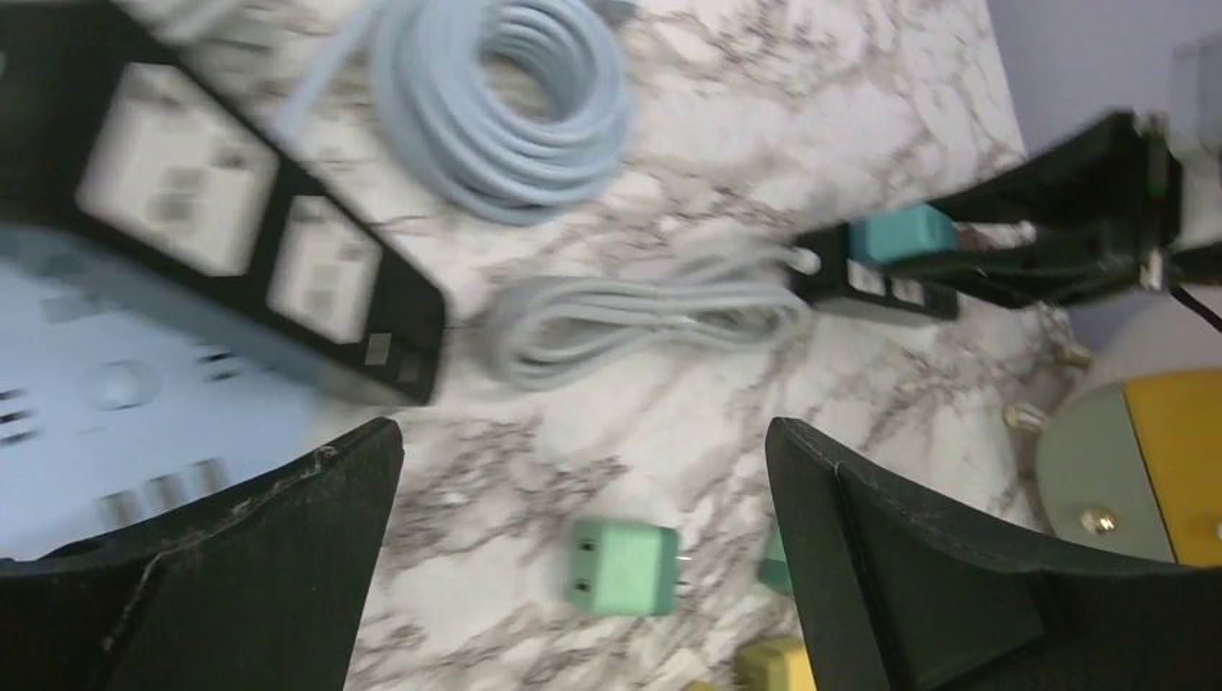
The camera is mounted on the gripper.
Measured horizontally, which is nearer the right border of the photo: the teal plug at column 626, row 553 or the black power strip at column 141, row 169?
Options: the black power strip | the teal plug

the teal plug

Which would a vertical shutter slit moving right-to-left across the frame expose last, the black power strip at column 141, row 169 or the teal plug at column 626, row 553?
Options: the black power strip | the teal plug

the black power strip

